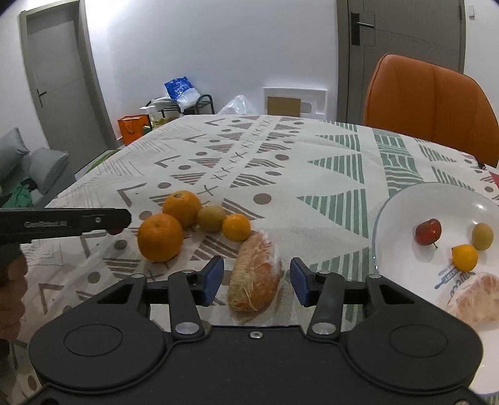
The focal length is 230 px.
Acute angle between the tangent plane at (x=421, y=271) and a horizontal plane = 4°
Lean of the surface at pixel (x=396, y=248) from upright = 47°
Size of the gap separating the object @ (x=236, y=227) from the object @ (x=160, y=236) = 3.5 cm
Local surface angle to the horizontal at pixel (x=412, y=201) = 40°
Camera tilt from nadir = 50°
